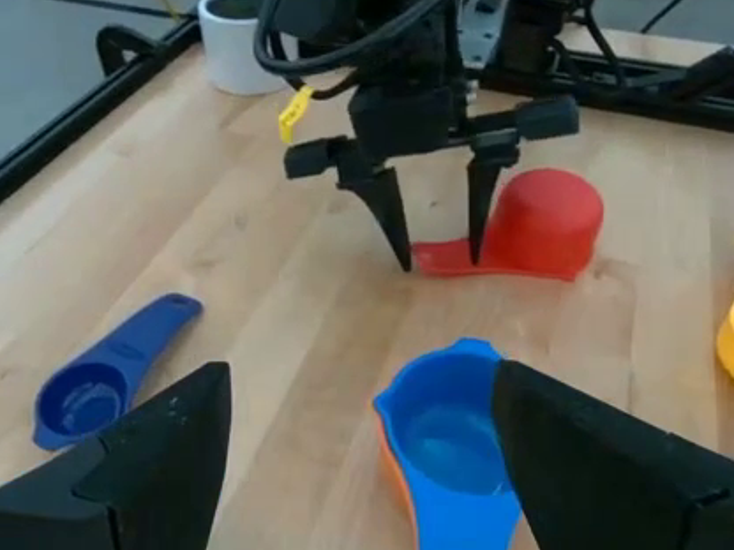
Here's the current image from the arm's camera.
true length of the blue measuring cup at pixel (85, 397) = 12.7 cm
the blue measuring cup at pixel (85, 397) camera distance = 33.9 cm
